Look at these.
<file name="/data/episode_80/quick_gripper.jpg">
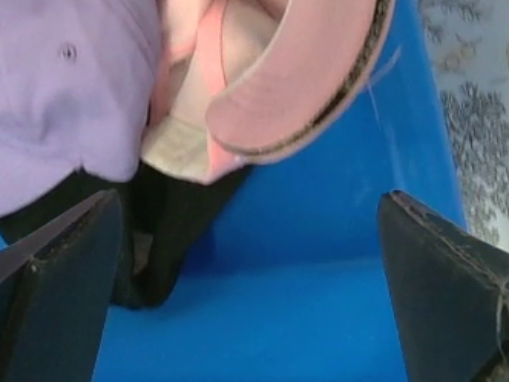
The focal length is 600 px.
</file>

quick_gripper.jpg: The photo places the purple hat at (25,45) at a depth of 27.0cm.
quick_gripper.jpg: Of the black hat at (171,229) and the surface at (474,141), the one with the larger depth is the black hat at (171,229).
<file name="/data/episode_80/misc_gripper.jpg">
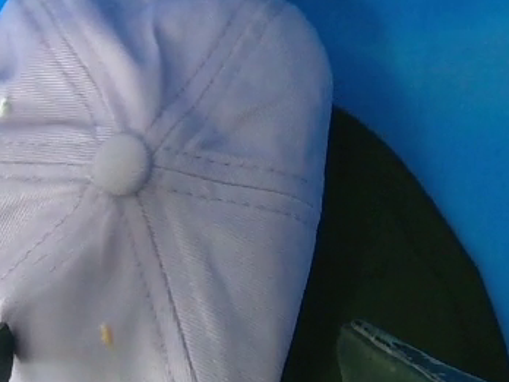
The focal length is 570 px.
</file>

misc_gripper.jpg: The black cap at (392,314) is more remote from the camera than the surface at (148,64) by 4.4cm.
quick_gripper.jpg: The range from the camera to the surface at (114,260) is 14.5cm.
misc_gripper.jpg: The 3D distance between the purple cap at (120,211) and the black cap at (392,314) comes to 10.3cm.
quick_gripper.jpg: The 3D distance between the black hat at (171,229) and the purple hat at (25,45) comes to 12.1cm.
